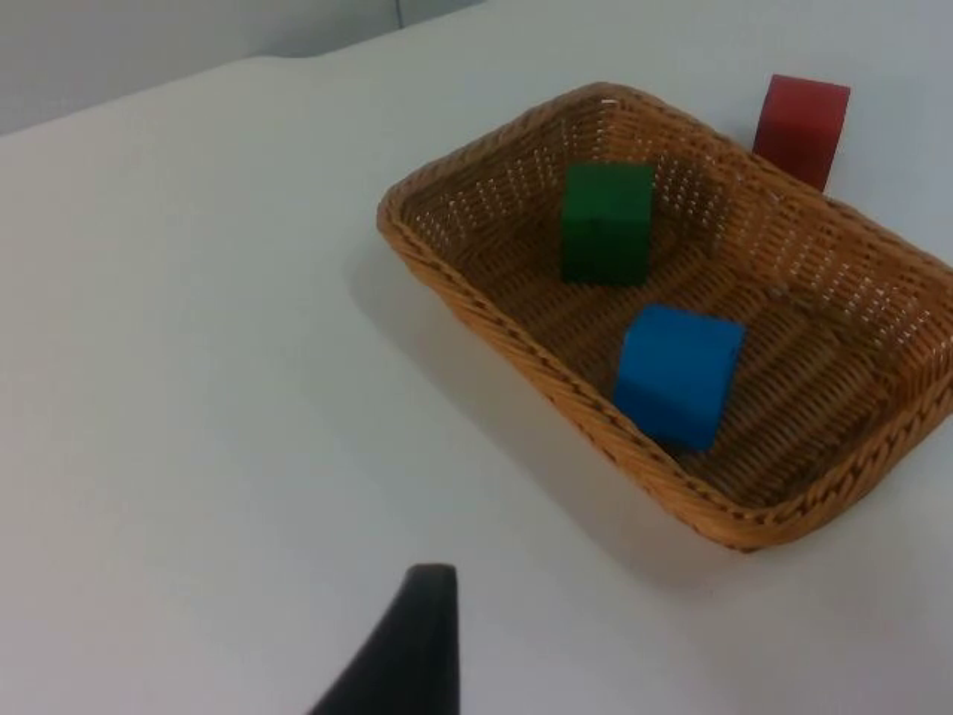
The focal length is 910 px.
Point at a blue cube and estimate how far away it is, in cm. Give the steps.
Pixel: (679, 353)
Edge pixels: (622, 361), (727, 390)
Size in pixels = √((727 − 622)² + (390 − 361)²) = 109 px
Real size ≈ 4.9 cm
Distance from the camera = focal length × real size ÷ size in pixels = 910 × 4.9 ÷ 109 = 40.9 cm
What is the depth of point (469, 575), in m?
0.431
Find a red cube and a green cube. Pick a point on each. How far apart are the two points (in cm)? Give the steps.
Red cube: at (806, 110), depth ≈ 56.9 cm
Green cube: at (606, 201), depth ≈ 50.6 cm
Gap in the image plane ≈ 14.8 cm
Depth gap = 56.9 − 50.6 = 6.3 cm
Distance = √(gap in the image plane² + depth gap²) = √(14.8² + 6.3²) = 16.1 cm
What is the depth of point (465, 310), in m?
0.461
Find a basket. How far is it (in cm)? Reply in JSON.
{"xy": [845, 309], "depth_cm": 49.7}
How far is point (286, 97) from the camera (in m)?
0.696
